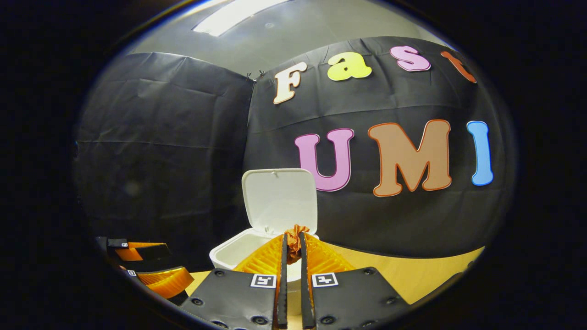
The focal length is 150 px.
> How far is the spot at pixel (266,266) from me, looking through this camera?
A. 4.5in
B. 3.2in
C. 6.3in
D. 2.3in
B
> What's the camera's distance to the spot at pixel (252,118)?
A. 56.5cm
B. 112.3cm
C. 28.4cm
B
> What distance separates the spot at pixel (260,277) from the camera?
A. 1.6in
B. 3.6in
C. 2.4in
C
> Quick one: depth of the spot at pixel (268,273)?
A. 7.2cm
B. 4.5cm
A
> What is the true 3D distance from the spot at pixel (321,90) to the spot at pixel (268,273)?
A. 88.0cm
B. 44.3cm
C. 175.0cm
A
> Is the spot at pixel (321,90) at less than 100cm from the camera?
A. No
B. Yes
B
